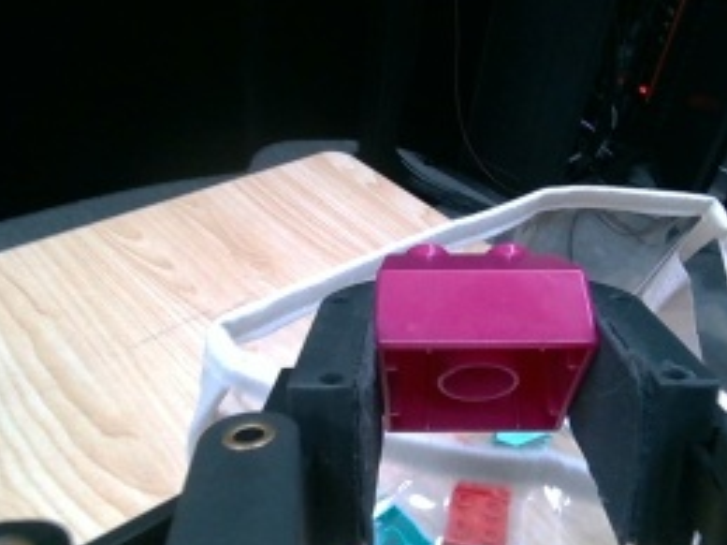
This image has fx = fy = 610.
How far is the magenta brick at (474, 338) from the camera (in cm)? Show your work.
True size ≈ 3.2 cm
Endpoints: (377, 338), (596, 338)
Size in the image = 596 - 377 = 219 px
Distance = focal length * true size / size in the image = 610 * 3.2 / 219 = 8.9 cm
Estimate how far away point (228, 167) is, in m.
1.56
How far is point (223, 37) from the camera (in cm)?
136.0
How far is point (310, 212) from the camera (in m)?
0.57
